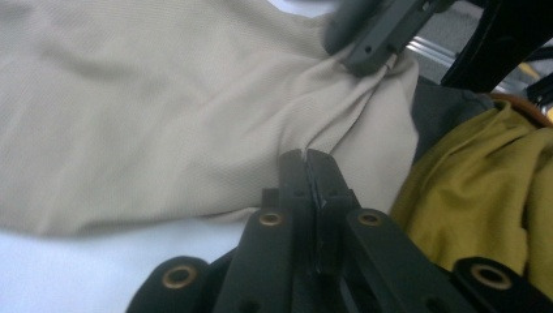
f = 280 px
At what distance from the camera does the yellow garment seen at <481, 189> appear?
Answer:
0.182 m.
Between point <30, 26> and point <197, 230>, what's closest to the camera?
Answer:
Point <197, 230>.
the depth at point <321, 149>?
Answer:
0.110 m or so.
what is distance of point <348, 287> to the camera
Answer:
About 0.069 m.
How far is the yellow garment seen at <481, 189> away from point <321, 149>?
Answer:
Close to 0.139 m.
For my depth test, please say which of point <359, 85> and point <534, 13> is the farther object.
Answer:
Point <534, 13> is the more distant one.
